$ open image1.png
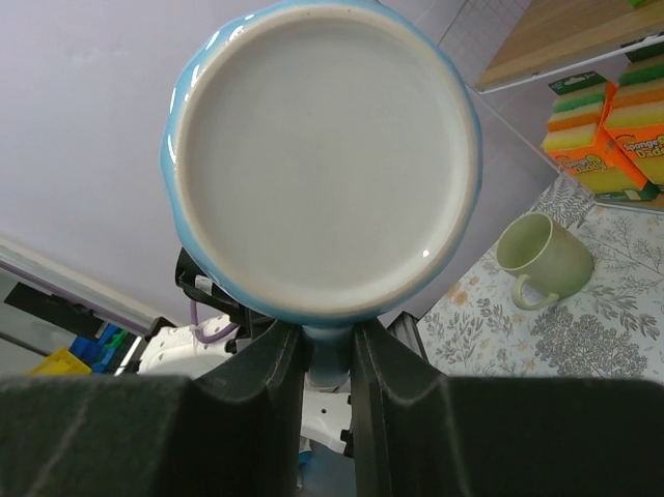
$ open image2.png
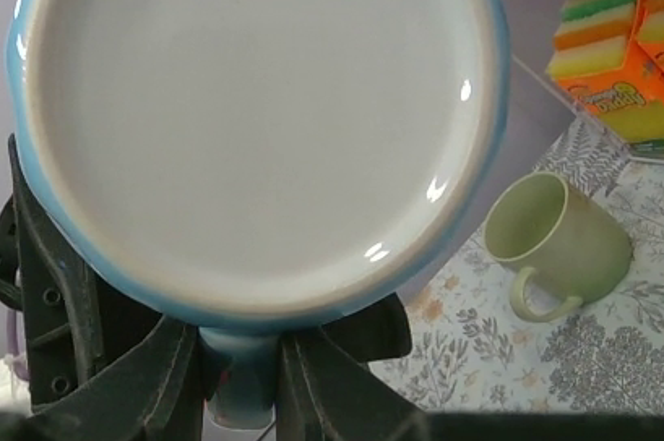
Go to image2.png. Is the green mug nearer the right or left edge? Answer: Right.
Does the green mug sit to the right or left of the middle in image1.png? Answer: Right.
